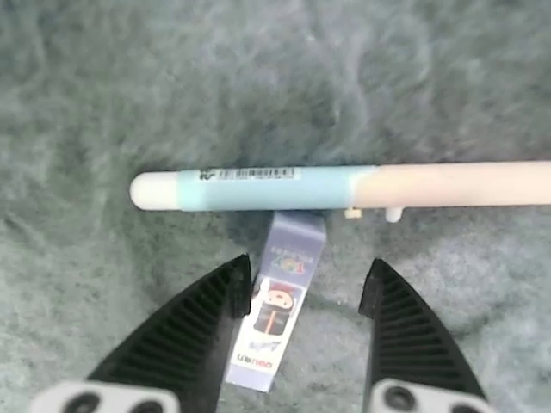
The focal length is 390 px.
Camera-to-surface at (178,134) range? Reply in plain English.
The estimated depth of the surface at (178,134) from the camera is 0.115 m.
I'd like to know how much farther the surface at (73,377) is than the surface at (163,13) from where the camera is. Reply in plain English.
Depth-wise, the surface at (73,377) exceeds the surface at (163,13) by 0.053 m.
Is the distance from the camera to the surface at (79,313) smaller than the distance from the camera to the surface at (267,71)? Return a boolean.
False
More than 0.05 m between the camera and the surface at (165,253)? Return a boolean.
True
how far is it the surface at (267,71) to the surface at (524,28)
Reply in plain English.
Between the surface at (267,71) and the surface at (524,28), the distance is 0.068 m.
